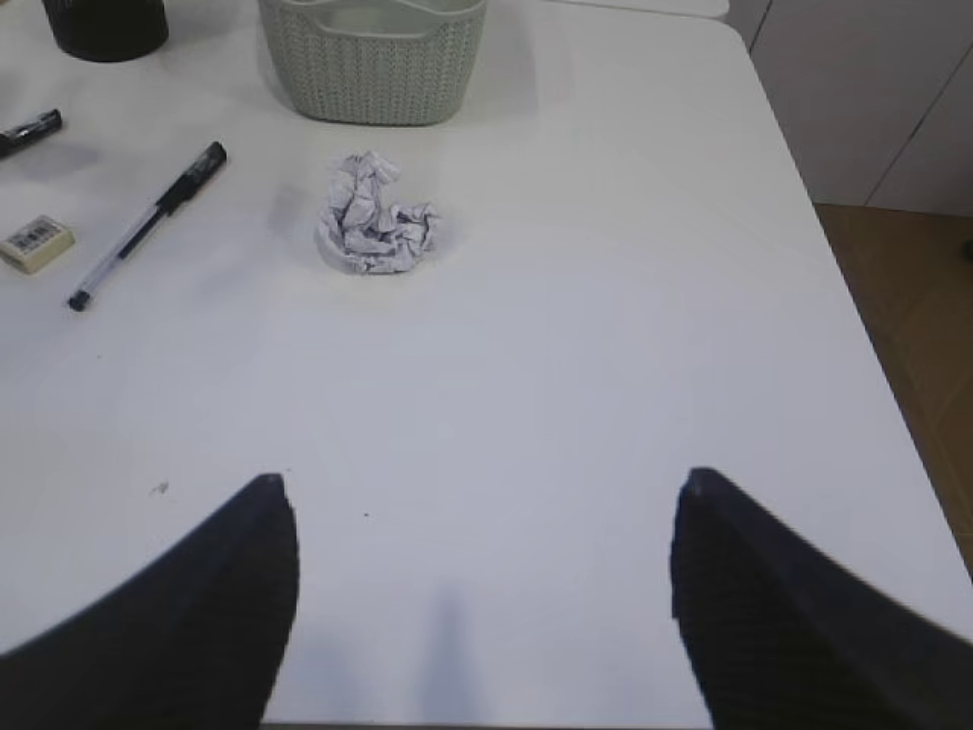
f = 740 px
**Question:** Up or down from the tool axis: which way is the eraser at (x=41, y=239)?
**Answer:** down

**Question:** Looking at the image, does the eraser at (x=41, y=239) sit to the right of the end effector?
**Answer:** nope

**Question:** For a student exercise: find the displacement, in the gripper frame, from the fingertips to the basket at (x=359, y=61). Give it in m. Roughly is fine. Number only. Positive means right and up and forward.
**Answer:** -0.07, +0.03, +0.41

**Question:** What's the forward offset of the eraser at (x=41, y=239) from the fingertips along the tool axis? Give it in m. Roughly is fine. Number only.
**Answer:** 0.31

